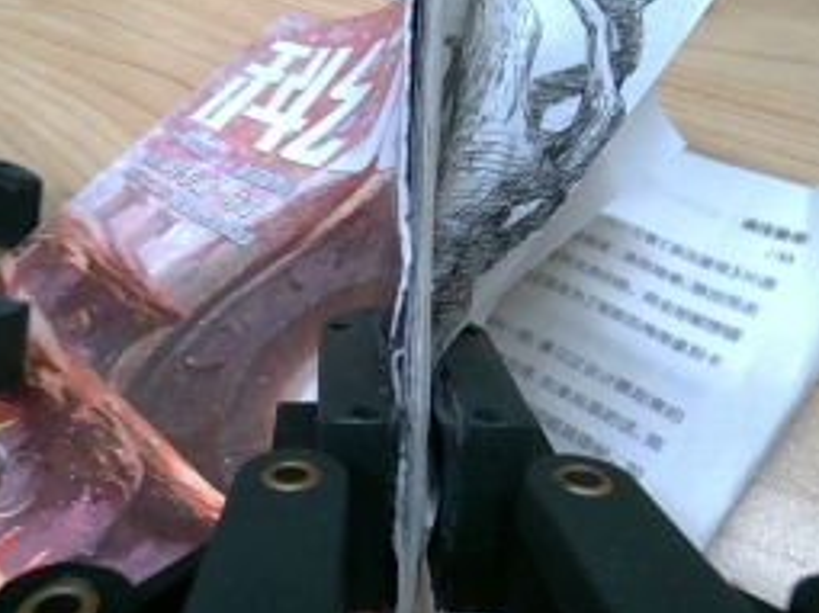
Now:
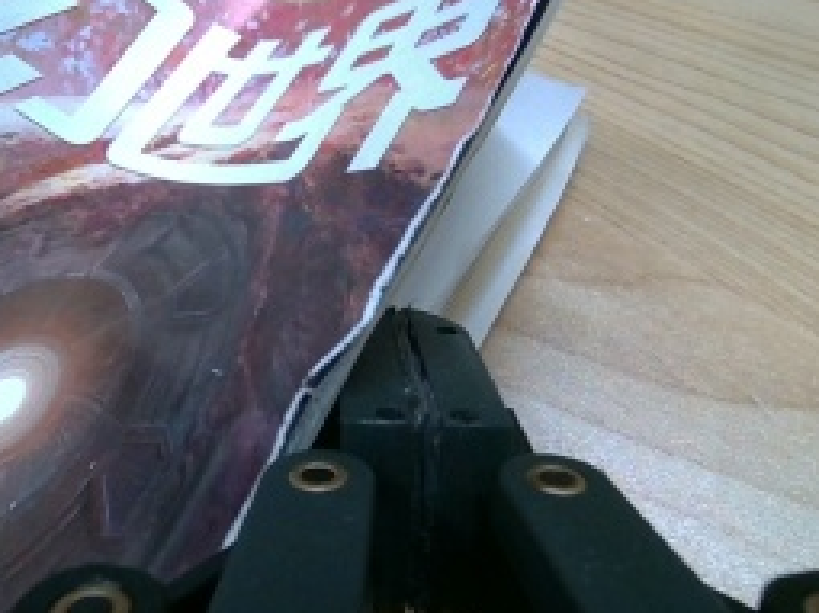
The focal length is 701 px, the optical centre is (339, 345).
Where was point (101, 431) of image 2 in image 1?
hidden
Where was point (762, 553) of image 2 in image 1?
out of view
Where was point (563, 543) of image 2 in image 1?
on the gripper
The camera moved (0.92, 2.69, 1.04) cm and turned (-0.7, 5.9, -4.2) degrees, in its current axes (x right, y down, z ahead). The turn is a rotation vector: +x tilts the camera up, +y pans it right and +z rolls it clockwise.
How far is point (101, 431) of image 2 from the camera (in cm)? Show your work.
Match in image 1: hidden, so can't triangulate
Depth: about 9.1 cm
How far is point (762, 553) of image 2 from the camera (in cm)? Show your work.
Match in image 1: out of view, so can't triangulate
Depth: about 10.2 cm
